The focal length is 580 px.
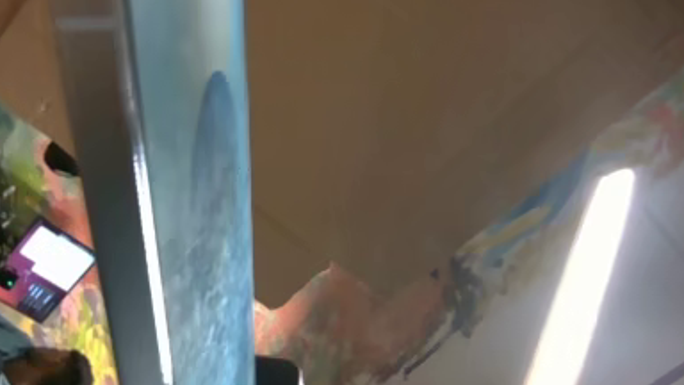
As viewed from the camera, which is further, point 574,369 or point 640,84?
point 574,369

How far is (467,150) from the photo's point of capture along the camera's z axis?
3.135 ft

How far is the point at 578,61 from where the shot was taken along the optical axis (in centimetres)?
92.4

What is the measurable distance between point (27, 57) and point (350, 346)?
7.475 ft

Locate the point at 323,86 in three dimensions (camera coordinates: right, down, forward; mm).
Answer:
(-31, -159, 894)

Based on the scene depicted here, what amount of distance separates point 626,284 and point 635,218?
295mm

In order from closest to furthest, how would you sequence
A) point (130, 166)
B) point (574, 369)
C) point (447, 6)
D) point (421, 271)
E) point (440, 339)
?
point (130, 166), point (447, 6), point (421, 271), point (574, 369), point (440, 339)

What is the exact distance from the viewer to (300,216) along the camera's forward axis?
96.9 centimetres

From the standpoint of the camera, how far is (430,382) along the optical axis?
2.832m

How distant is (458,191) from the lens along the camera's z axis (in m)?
0.979

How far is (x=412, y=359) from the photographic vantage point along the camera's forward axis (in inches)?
114.48

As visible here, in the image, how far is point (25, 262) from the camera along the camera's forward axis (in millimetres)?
2307

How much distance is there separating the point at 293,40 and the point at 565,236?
208.1 centimetres

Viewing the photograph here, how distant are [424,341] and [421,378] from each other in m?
0.190

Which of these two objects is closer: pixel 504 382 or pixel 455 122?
pixel 455 122

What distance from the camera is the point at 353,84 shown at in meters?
0.898

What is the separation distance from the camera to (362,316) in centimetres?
279.7

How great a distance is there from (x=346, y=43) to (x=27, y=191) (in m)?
1.914

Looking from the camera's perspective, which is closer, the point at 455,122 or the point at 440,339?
the point at 455,122

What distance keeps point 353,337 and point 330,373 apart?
0.749ft

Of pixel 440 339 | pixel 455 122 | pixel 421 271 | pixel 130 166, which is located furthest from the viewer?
pixel 440 339

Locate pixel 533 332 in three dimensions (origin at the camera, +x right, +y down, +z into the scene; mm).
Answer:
(816, 609, 2599)

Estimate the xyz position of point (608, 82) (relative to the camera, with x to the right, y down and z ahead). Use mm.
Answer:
(392, -161, 941)
